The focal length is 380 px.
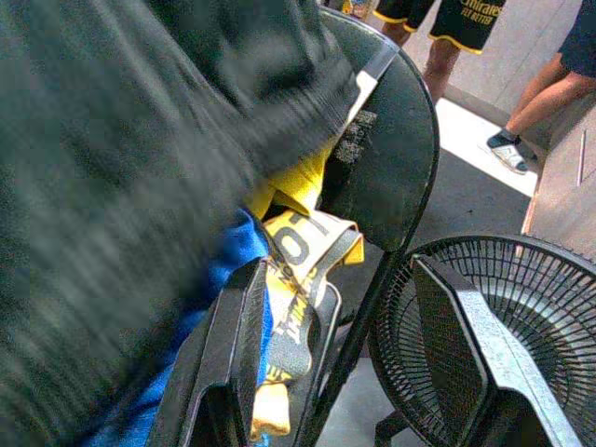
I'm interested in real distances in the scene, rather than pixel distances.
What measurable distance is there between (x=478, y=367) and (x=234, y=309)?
50 mm

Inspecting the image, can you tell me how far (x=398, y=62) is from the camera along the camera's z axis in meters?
0.334

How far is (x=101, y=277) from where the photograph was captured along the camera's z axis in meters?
0.086

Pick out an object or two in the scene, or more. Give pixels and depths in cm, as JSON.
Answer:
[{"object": "yellow printed strap", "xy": [300, 245], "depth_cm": 19.5}]

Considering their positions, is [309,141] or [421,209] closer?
[309,141]

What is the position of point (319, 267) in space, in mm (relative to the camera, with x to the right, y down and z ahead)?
(12, 26, 202)

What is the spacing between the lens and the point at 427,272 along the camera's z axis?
3.93 inches

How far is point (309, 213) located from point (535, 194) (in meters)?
1.482

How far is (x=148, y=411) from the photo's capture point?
0.321 feet

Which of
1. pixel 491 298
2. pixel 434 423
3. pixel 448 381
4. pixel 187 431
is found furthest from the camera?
pixel 434 423

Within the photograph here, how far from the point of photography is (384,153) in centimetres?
35.5

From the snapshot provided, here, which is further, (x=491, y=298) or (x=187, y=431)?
(x=491, y=298)

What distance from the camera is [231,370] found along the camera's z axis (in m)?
0.070

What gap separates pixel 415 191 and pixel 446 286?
0.289 m

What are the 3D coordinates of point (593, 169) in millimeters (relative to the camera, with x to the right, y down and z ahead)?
(783, -133, 992)

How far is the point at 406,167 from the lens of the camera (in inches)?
14.11

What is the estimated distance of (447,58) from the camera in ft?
3.539

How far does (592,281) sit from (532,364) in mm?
395
